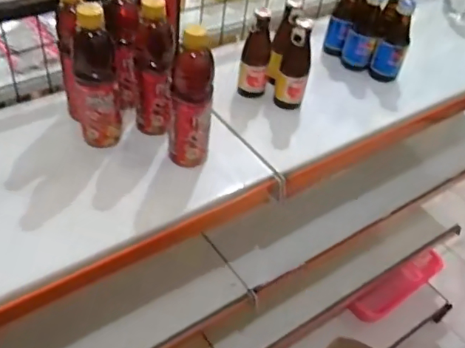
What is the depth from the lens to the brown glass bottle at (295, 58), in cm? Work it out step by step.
Edge pixels: (307, 18), (284, 109)
Physical size across the line of sight ≈ 14.1 cm
Apparent size = √((307 - 284)² + (109 - 18)²) = 94 px
Focal length ≈ 500 px
Distance = focal length · physical size / apparent size = 500 · 14.1 / 94 = 75.0 cm
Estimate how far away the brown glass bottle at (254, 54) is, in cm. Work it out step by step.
Edge pixels: (262, 9), (250, 98)
Physical size across the line of sight ≈ 13.8 cm
Apparent size = √((262 - 250)² + (98 - 9)²) = 90 px
Distance = focal length · physical size / apparent size = 500 · 13.8 / 90 = 76.7 cm
